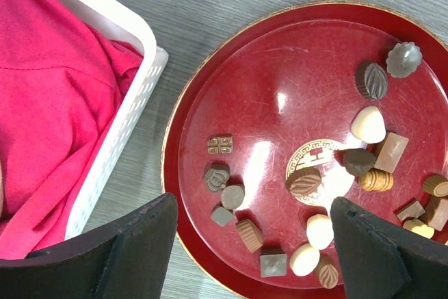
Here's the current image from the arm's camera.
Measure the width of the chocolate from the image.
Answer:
The estimated width of the chocolate is 0.033 m.
